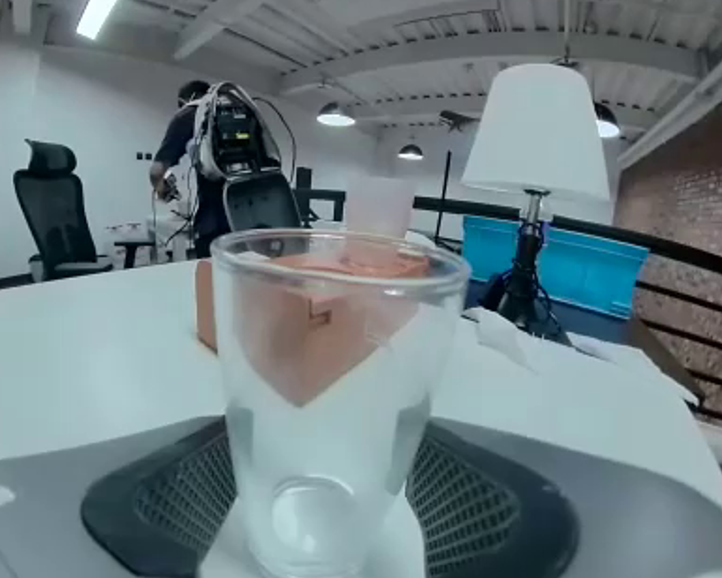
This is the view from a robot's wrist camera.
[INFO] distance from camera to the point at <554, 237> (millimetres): 562
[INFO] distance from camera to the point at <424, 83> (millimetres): 3983
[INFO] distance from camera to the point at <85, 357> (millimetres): 180
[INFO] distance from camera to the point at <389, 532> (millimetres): 113
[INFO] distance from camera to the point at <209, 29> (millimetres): 2018
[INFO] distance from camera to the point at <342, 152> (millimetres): 5263
